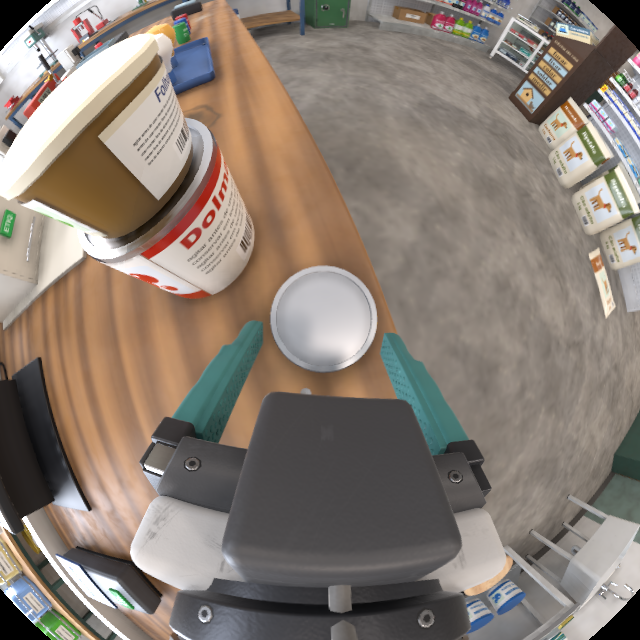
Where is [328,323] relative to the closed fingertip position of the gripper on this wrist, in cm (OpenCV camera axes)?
(0.4, -1.0, 0.9)

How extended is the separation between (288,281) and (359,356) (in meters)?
0.073

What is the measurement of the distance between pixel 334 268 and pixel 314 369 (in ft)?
0.239

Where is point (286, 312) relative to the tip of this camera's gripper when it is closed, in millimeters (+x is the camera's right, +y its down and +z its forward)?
(-26, -18, 9)

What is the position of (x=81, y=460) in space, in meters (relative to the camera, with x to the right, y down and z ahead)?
(-0.298, 0.175, 0.176)

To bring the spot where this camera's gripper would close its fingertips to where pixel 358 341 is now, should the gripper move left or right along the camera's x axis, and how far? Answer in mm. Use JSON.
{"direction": "right", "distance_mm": 25}

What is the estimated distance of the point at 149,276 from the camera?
127 millimetres

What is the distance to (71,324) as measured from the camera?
0.195 meters

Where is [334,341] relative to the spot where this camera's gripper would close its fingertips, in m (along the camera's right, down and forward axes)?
(0.008, 0.003, 0.008)

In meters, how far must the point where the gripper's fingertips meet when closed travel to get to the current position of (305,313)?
0.023

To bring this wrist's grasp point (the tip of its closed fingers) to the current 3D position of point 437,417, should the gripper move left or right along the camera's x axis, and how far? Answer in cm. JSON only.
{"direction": "right", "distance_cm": 4.4}

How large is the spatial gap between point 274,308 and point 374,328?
72 millimetres

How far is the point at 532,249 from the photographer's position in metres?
1.203

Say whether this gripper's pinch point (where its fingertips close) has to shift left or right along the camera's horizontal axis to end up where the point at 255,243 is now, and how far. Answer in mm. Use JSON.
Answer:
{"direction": "left", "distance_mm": 59}

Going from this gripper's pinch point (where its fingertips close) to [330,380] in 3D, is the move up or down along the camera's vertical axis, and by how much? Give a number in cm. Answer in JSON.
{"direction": "down", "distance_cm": 3.7}

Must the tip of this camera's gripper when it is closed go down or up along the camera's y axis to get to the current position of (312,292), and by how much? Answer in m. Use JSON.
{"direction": "up", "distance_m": 0.032}

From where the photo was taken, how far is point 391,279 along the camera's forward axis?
114.1 centimetres

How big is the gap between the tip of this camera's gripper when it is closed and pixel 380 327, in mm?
61

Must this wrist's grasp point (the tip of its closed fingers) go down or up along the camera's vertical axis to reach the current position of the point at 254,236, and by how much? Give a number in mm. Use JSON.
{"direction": "up", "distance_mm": 87}

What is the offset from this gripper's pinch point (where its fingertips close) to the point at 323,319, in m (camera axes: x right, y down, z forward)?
(0.000, -0.013, 0.009)
